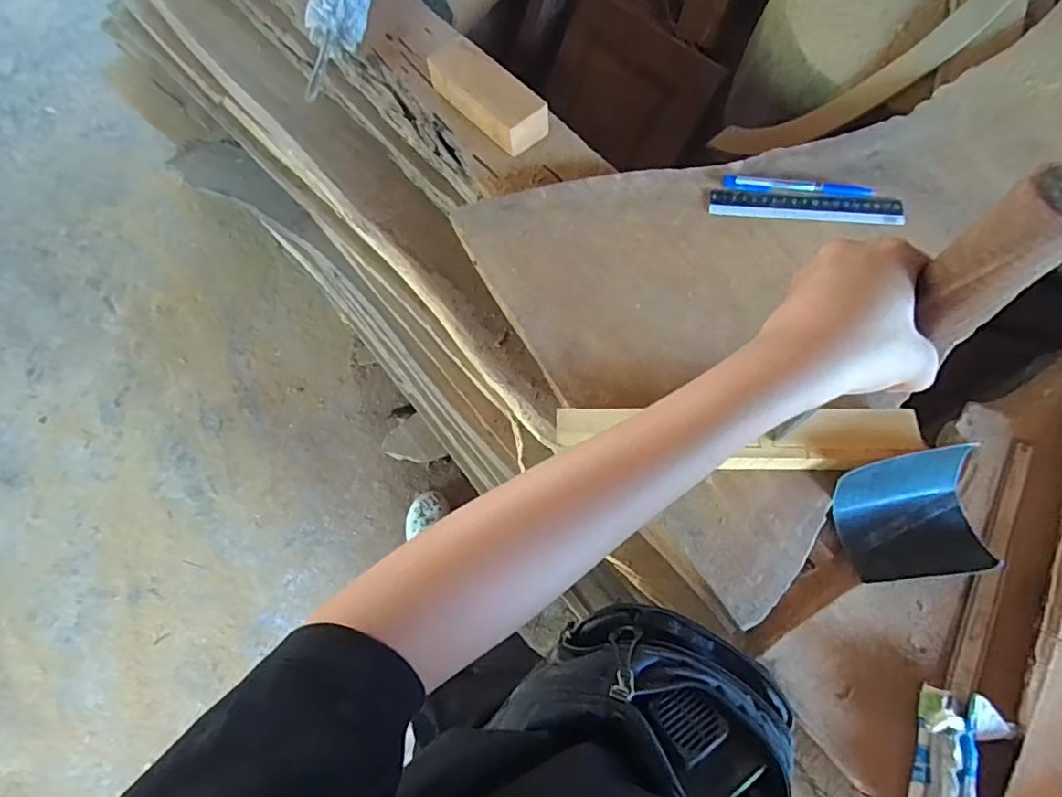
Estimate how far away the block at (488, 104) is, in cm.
63.6
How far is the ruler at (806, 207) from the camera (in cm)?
54.9
